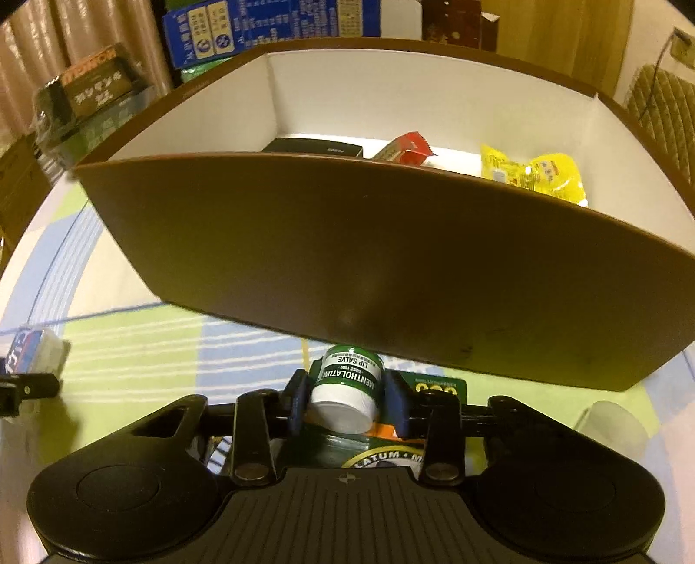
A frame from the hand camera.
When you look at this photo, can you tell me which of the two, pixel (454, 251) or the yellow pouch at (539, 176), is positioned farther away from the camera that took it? The yellow pouch at (539, 176).
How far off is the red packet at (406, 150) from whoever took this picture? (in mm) Around 258 millimetres.
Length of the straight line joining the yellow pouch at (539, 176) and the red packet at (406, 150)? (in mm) Around 141 millimetres.
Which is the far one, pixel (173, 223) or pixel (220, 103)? Pixel (220, 103).
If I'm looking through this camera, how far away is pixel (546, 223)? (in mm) Around 90 millimetres.
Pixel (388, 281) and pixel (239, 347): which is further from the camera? Pixel (239, 347).
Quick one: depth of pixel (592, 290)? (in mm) Around 105 millimetres.
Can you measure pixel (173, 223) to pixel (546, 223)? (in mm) Around 160 millimetres.
